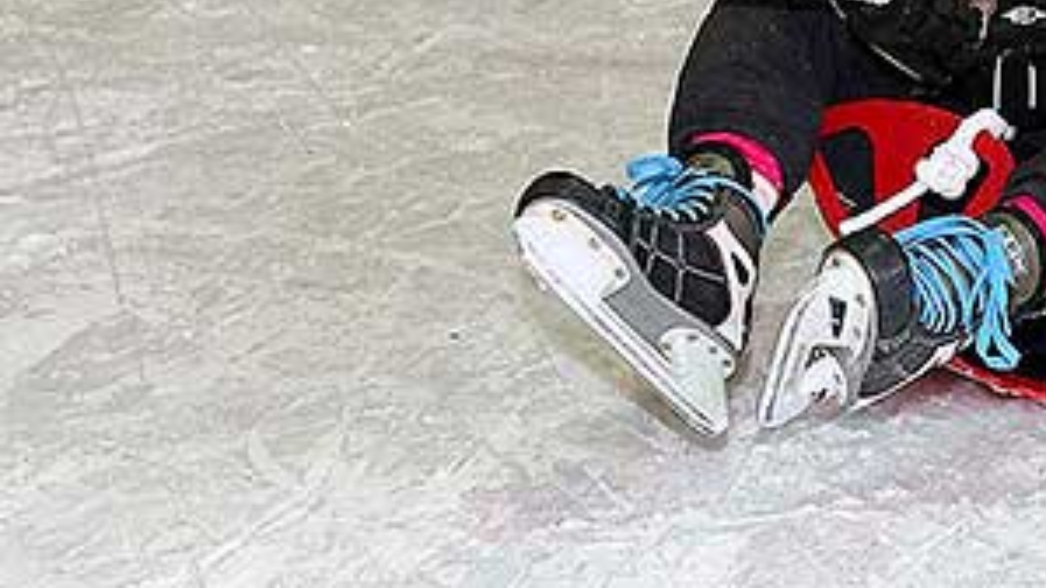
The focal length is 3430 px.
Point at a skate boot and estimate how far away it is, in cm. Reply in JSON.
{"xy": [652, 271], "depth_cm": 301.4}
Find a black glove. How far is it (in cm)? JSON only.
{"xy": [914, 12], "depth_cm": 317.7}
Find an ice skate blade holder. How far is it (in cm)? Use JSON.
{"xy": [627, 313], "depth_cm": 296.2}
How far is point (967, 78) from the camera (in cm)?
331.3
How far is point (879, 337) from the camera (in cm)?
295.5
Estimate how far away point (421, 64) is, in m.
4.424
